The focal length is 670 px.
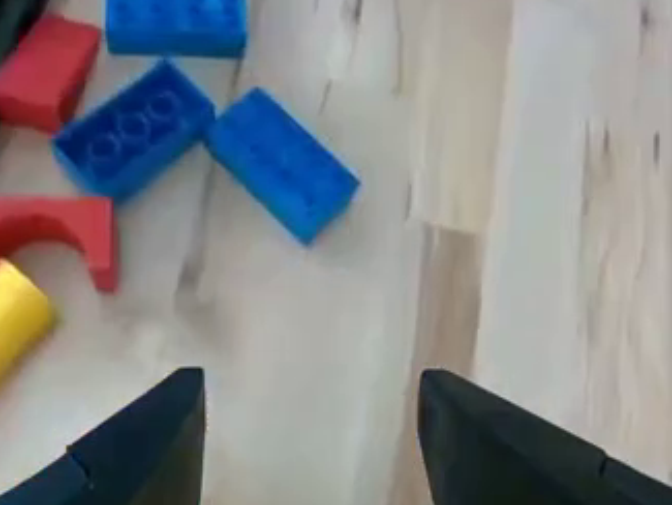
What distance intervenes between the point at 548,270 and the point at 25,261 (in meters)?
0.23

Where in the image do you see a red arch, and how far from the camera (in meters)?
[32, 236], 0.261 meters

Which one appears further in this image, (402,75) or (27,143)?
(402,75)

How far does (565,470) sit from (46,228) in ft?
0.76

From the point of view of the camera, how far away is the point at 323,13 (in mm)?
339

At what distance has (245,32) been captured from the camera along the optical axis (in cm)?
30.4

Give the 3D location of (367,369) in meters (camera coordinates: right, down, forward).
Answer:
(0.012, 0.049, 0.282)

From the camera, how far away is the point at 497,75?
1.143ft

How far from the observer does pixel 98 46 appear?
30.1 centimetres

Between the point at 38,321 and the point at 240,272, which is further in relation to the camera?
the point at 240,272

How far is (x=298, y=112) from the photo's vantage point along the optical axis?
31.7cm

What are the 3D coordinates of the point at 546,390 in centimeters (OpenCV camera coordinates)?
(8.9, 5.9, 29.7)

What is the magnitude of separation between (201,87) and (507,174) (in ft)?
0.49

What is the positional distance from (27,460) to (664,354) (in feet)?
0.90

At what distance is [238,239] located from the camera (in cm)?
28.9

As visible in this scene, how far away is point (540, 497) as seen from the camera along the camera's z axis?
70 mm

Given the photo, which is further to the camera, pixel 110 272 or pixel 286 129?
pixel 286 129

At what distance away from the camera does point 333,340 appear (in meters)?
0.28
